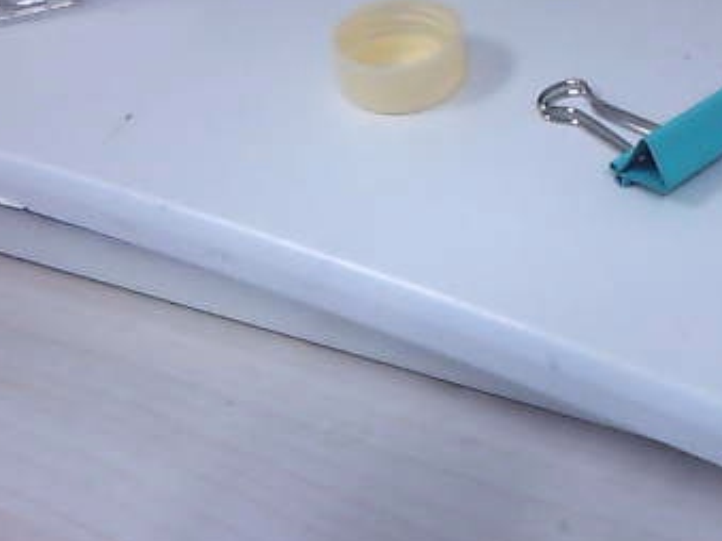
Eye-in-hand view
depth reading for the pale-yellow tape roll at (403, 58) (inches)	10
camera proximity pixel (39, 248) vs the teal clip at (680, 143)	teal clip at (680, 143)
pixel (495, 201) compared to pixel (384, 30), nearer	pixel (495, 201)
